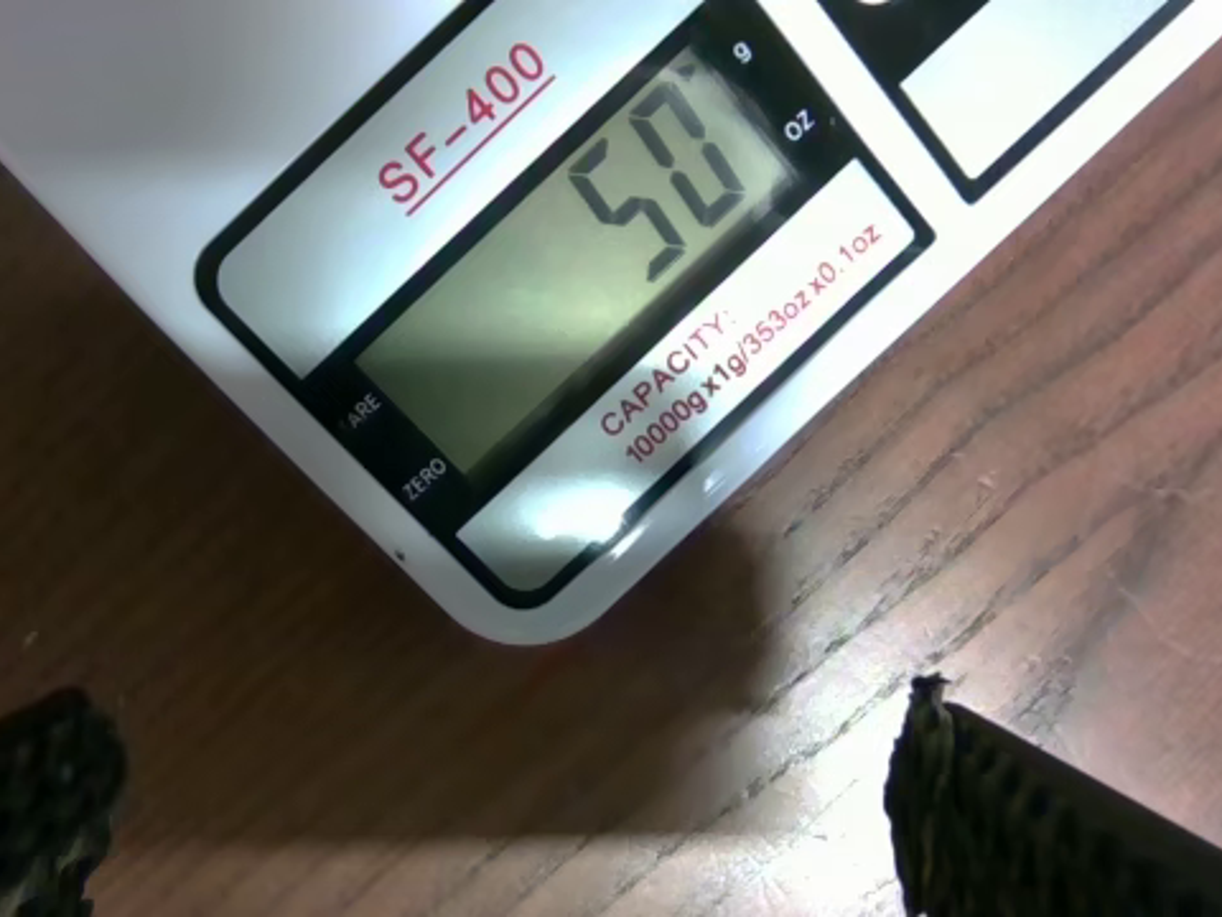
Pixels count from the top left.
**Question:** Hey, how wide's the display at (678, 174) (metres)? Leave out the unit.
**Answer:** 0.019

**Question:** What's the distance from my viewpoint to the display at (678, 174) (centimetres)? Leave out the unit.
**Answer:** 9.5

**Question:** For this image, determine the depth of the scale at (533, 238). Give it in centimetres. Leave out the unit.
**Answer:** 9.4

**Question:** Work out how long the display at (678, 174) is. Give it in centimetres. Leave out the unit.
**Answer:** 5.3

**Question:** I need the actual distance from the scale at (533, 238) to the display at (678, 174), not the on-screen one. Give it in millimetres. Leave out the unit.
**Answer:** 18

